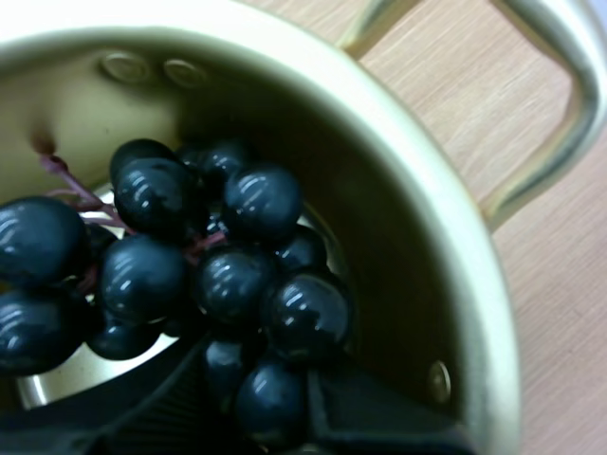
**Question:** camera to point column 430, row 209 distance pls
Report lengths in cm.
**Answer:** 7.0 centimeters

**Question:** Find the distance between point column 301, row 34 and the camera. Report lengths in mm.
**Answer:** 71 millimeters

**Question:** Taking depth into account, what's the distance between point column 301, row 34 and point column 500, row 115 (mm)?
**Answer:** 113 millimeters

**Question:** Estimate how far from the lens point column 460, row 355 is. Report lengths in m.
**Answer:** 0.070 meters

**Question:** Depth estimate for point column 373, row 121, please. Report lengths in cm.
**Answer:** 7.0 centimeters

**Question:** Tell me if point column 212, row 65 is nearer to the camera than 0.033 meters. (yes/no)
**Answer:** no

